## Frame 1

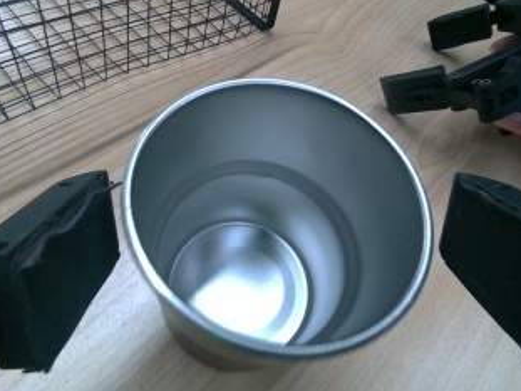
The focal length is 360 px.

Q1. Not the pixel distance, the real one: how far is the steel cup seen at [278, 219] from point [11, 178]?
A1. Approx. 127 millimeters.

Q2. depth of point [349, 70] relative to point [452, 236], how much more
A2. Approx. 167 millimeters.

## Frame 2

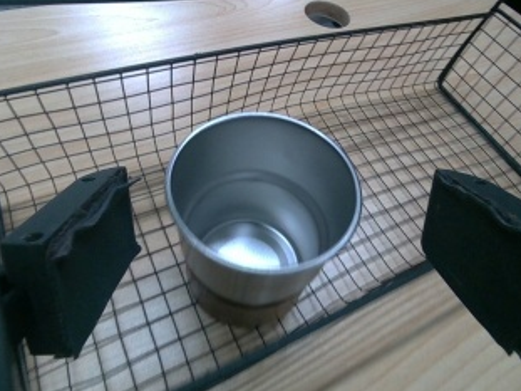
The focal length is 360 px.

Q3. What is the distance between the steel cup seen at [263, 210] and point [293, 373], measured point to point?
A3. Approx. 89 millimeters.

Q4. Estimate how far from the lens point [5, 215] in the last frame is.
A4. Approx. 208 millimeters.

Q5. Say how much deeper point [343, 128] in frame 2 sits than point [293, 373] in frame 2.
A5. Approx. 102 millimeters.

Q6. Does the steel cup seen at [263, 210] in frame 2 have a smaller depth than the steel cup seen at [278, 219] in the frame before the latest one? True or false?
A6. False.

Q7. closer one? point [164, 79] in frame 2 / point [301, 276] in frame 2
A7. Point [301, 276] in frame 2.

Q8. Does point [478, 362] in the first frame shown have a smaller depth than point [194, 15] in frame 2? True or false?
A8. True.

